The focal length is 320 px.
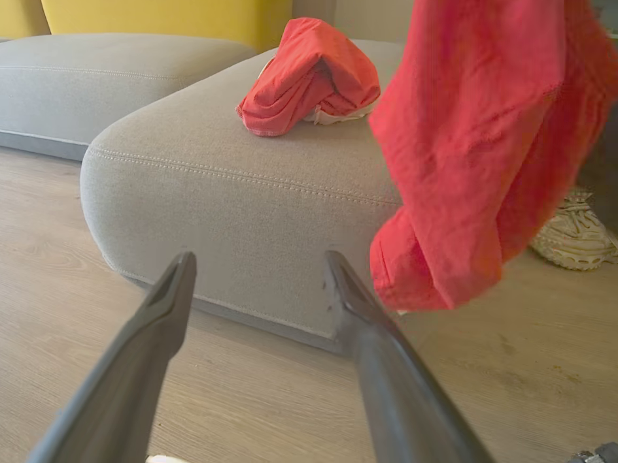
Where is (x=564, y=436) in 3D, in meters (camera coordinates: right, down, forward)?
(0.383, 0.310, 0.518)

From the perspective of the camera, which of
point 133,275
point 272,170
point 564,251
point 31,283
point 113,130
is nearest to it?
point 272,170

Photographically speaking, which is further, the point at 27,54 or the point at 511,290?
the point at 27,54

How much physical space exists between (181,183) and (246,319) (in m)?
0.263

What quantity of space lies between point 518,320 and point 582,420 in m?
0.190

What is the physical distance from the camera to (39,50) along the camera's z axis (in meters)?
0.943

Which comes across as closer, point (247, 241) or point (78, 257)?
point (247, 241)

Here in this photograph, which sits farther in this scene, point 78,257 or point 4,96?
point 4,96

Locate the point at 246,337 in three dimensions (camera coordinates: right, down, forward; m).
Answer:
(-0.118, 0.198, 0.590)

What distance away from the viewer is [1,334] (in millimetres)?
531

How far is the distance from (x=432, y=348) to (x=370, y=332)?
0.605 m

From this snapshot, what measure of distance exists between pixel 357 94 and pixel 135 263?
0.424m

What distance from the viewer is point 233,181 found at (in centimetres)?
38.5

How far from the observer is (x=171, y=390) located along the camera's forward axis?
498 millimetres

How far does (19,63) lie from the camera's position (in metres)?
0.860

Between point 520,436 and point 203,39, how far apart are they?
135.2cm

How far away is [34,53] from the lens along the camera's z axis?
36.03 inches

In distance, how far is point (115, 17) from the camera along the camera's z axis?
123.5 cm

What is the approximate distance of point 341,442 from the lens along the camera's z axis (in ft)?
1.560

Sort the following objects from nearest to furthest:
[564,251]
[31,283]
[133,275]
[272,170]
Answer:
[272,170]
[133,275]
[31,283]
[564,251]

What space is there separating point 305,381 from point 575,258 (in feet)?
2.307

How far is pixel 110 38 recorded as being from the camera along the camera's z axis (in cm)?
109.6

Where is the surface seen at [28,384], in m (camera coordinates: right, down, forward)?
(-0.465, 0.257, 0.472)
